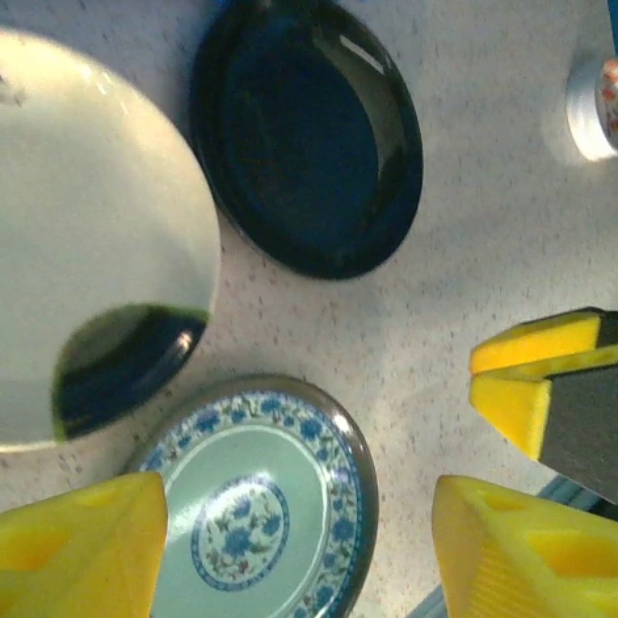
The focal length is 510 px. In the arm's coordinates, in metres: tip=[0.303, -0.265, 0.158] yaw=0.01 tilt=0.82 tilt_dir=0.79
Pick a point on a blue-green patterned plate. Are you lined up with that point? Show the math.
Blue-green patterned plate: pixel (263, 465)
Going straight down, the gripper lands at: (97, 422)
Gap right in the picture ≈ 0.086 m
Gap up in the picture ≈ -0.030 m
Picture right, in the arm's axes = (cos(yaw), sin(yaw)) = (cos(0.01), sin(0.01)) = (1.000, 0.010)
Picture up, in the arm's axes = (-sin(yaw), cos(yaw)) = (-0.010, 1.000)
Move = gap right · picture right + gap up · picture up = 0.086 · (1.000, 0.010) + (-0.030) · (-0.010, 1.000) = (0.086, -0.029) m
Goal = tip + move = (0.303, -0.265) + (0.086, -0.029) = (0.389, -0.294) m
Distance to move = √(0.086² + (-0.029)²) = 0.091 m
Lined up (within 0.02 m)? 0.091 ≥ 0.02, so no
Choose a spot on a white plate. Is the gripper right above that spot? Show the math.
White plate: pixel (42, 204)
Going straight down, the gripper lands at: (97, 422)
Gap right in the picture ≈ -0.019 m
Gap up in the picture ≈ 0.085 m
Picture right, in the arm's axes = (cos(yaw), sin(yaw)) = (cos(0.01), sin(0.01)) = (1.000, 0.010)
Picture up, in the arm's axes = (-sin(yaw), cos(yaw)) = (-0.010, 1.000)
Move = gap right · picture right + gap up · picture up = -0.019 · (1.000, 0.010) + 0.085 · (-0.010, 1.000) = (-0.020, 0.085) m
Goal = tip + move = (0.303, -0.265) + (-0.020, 0.085) = (0.283, -0.180) m
Distance to move = √((-0.020)² + 0.085²) = 0.087 m
Lined up (within 0.02 m)? 0.087 ≥ 0.02, so no
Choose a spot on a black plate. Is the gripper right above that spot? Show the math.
Black plate: pixel (307, 141)
Going straight down, the gripper lands at: (97, 422)
Gap right in the picture ≈ 0.108 m
Gap up in the picture ≈ 0.140 m
Picture right, in the arm's axes = (cos(yaw), sin(yaw)) = (cos(0.01), sin(0.01)) = (1.000, 0.010)
Picture up, in the arm's axes = (-sin(yaw), cos(yaw)) = (-0.010, 1.000)
Move = gap right · picture right + gap up · picture up = 0.108 · (1.000, 0.010) + 0.140 · (-0.010, 1.000) = (0.107, 0.141) m
Goal = tip + move = (0.303, -0.265) + (0.107, 0.141) = (0.410, -0.124) m
Distance to move = √(0.107² + 0.141²) = 0.177 m
Lined up (within 0.02 m)? 0.177 ≥ 0.02, so no
